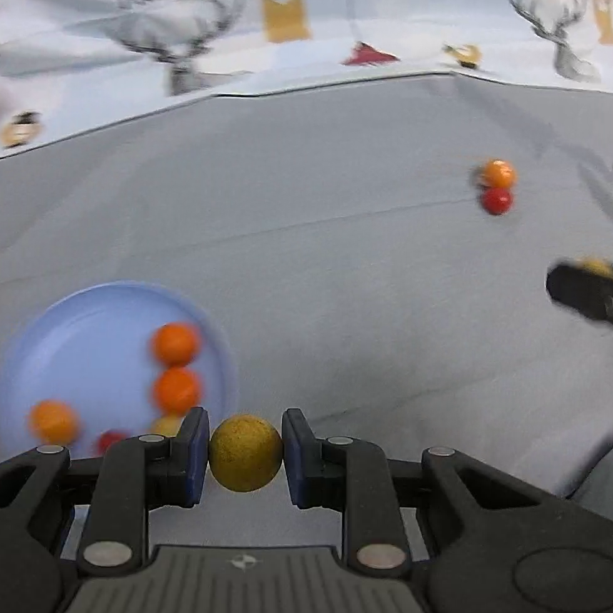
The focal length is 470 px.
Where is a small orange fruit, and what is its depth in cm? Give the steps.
Location: (175, 391)
Edge pixels: (176, 367), (176, 414)
Span in pixels = 414 − 367 = 47 px
Real span ≈ 3.4 cm
Distance from the camera = focal length × real span ÷ span in pixels = 470 × 3.4 ÷ 47 = 34.0 cm
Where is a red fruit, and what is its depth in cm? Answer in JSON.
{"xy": [495, 199], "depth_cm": 41.7}
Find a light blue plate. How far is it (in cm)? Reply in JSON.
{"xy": [85, 355], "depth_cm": 36.6}
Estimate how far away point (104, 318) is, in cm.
38.0
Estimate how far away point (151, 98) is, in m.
0.54
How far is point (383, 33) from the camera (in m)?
0.56
